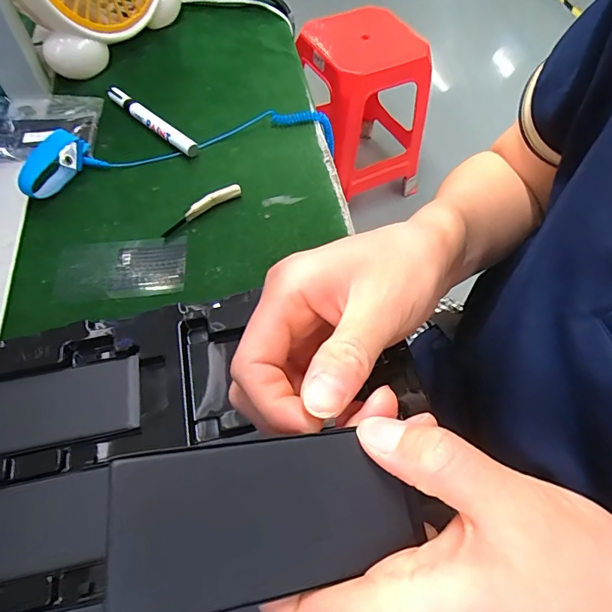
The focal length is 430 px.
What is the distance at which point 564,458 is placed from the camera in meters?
0.228

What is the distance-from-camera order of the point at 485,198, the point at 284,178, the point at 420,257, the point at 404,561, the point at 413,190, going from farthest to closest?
the point at 413,190 → the point at 284,178 → the point at 485,198 → the point at 420,257 → the point at 404,561

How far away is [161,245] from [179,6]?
415 mm

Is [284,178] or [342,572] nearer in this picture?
[342,572]

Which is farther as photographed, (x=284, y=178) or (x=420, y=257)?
(x=284, y=178)

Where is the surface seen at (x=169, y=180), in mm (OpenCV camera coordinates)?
(-135, -125, 421)

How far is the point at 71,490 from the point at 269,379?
0.465 feet

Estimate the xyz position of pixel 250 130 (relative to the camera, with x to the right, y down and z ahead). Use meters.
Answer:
(-0.060, -0.190, 0.456)

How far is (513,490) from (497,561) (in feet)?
0.066

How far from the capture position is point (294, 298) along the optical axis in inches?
6.90

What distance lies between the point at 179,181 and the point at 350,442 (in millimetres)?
347

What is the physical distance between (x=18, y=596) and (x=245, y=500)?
0.153 m

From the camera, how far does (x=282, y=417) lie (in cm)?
15.9

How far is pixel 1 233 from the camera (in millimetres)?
380

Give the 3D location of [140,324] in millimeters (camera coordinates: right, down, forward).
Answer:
(-103, 11, 269)

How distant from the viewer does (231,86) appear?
507 mm

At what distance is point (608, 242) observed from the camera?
7.82 inches

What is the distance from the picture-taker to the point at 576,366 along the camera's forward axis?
0.704 ft

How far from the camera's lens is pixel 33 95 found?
459 mm

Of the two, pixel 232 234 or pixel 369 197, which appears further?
pixel 369 197

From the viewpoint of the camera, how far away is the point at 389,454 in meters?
0.147

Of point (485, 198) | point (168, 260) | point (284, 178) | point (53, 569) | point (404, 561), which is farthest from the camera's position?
point (284, 178)

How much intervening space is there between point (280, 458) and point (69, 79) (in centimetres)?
53.2
